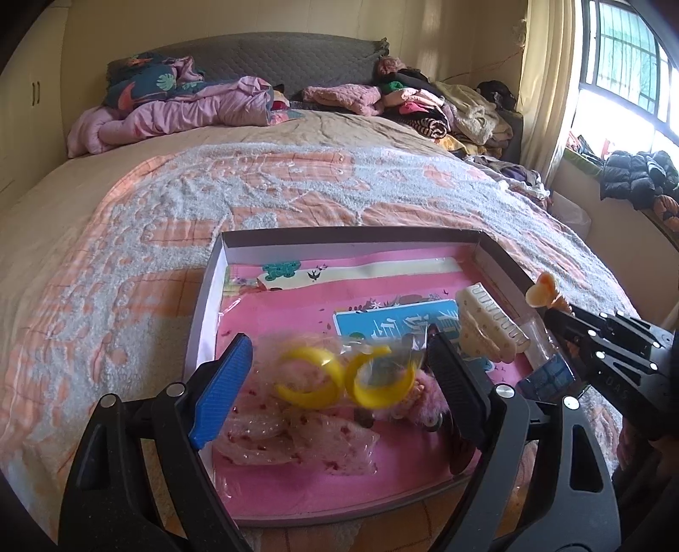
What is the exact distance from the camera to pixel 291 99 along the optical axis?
1.504 metres

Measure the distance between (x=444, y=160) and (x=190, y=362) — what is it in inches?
31.73

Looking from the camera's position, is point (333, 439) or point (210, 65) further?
point (210, 65)

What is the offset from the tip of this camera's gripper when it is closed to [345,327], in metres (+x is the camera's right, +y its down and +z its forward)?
(0.006, 0.010, 0.071)

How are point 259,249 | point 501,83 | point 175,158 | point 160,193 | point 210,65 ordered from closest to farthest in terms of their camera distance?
point 259,249
point 160,193
point 175,158
point 210,65
point 501,83

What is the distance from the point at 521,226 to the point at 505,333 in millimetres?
377

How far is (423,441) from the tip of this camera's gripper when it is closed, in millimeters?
90

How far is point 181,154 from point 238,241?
444 millimetres

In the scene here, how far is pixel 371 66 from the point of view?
1476 mm

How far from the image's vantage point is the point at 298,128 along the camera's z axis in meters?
0.880

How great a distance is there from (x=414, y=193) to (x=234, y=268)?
1.168 ft

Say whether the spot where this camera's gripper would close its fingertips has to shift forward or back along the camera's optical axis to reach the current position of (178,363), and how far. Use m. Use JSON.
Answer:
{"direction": "forward", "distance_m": 0.024}

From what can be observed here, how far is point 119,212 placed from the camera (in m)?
0.311

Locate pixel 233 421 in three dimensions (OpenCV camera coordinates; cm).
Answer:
(-5.7, 8.2, 11.6)

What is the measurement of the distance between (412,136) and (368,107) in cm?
57.5

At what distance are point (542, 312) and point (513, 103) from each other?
6.638 feet

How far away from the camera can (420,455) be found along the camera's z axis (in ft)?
0.411

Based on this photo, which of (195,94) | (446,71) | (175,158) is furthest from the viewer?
(446,71)

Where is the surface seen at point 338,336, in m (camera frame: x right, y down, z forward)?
(-0.001, 0.050, 0.194)

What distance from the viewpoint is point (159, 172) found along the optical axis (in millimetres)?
436

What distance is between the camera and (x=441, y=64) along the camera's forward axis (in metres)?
1.679

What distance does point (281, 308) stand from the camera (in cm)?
21.1

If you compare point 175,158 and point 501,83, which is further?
point 501,83

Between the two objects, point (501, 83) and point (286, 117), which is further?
point (501, 83)

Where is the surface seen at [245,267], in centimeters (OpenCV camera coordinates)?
(-9.0, -0.3, 24.4)

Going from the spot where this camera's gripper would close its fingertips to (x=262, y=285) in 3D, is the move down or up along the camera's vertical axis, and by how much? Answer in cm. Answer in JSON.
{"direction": "up", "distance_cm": 2.1}

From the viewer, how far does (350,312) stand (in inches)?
8.47
